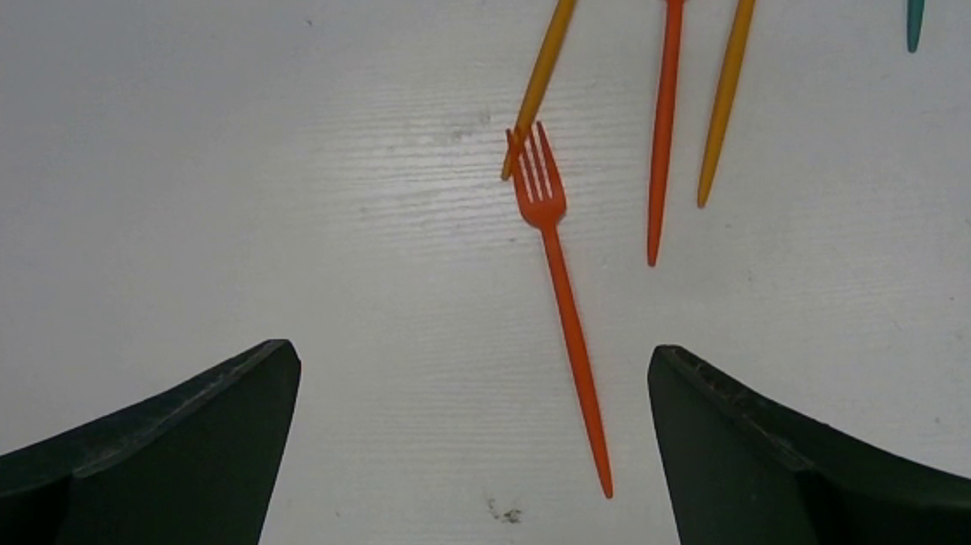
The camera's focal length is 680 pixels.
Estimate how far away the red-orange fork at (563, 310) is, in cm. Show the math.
Physical size ≈ 15.3 cm
Opposite edges: (528, 136), (592, 453)
Size in pixels = √((592 − 528)² + (453 − 136)²) = 323 px
Distance = focal length × physical size ÷ size in pixels = 680 × 15.3 ÷ 323 = 32.2 cm
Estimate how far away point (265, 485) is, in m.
0.13
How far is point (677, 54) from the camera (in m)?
0.32
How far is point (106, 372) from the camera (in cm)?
34.4
